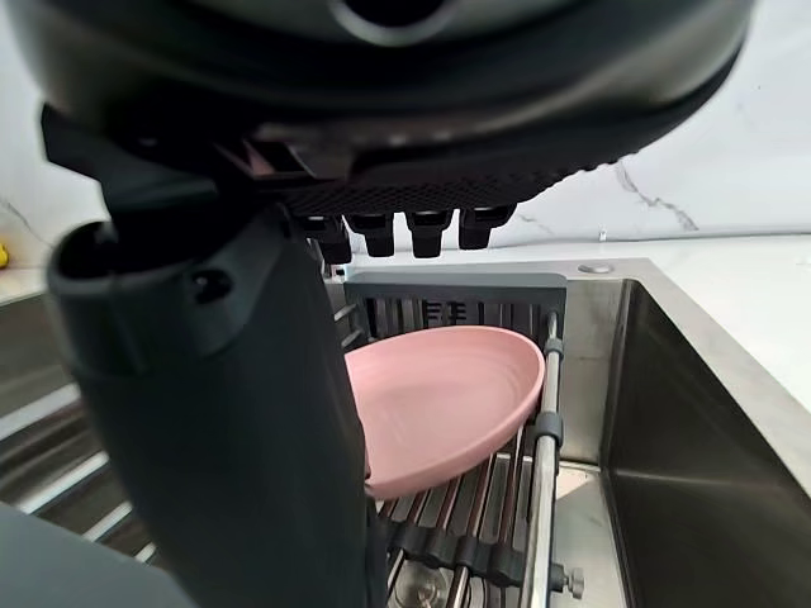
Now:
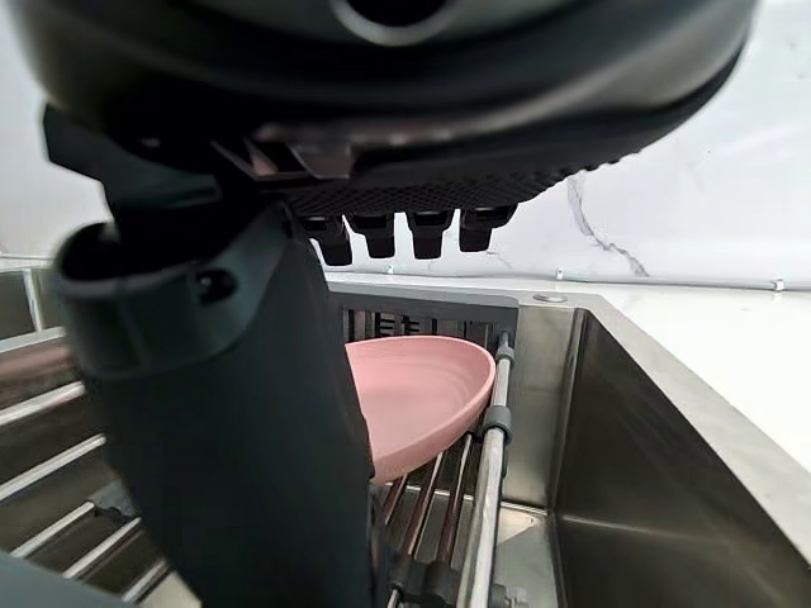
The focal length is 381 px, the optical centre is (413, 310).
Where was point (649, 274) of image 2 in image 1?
[699, 227]
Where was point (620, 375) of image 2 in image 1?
[675, 354]
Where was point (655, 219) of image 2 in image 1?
[705, 169]
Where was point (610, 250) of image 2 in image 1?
[656, 205]
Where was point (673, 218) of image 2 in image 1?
[724, 166]
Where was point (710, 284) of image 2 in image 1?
[765, 232]
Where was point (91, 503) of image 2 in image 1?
hidden
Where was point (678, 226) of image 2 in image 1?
[730, 173]
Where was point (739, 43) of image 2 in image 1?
on the gripper
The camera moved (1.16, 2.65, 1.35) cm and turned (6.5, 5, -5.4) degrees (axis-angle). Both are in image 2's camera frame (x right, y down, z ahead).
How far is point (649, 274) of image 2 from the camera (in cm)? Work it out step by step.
Same point in image 1: (699, 227)
Lens distortion: small
Without the rotation = (699, 227) rotated by (-6.5, -5, 5.4) degrees = (651, 298)
Shift in y = 298 - 274 = 24 px
Pixels from centre = 298 - 310 = -12 px
Depth = (focal length * move down - pixels from centre * move ahead) / shift = (381 * 2.65 - (-12) * 1.35) / 24 = (1009.65 - (-16.2)) / 24 = 1025.85 / 24 = 42.7 cm
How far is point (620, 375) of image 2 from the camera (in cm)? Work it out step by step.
Same point in image 1: (675, 354)
Lens distortion: small
Without the rotation = (675, 354) rotated by (-6.5, -5, 5.4) degrees = (627, 417)
Shift in y = 417 - 375 = 42 px
Pixels from centre = 417 - 310 = 107 px
Depth = (focal length * move down - pixels from centre * move ahead) / shift = (381 * 2.65 - 107 * 1.35) / 42 = (1009.65 - 144.45) / 42 = 865.2 / 42 = 20.6 cm
